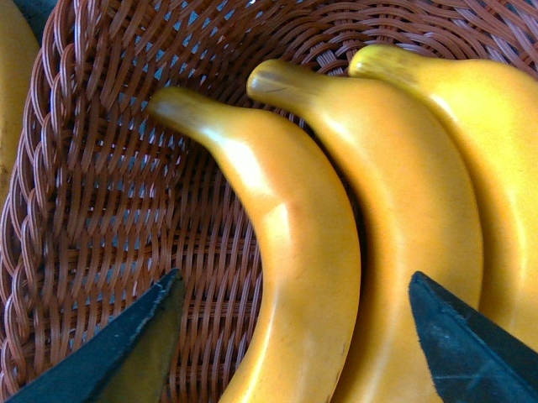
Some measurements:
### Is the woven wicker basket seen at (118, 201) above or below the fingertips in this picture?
Above

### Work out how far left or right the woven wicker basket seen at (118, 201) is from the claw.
Left by 7.1 cm

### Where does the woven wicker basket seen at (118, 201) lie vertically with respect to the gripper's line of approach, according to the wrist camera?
Up by 0.1 cm

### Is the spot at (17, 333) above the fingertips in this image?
No

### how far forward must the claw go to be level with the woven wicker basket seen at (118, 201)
4.6 cm

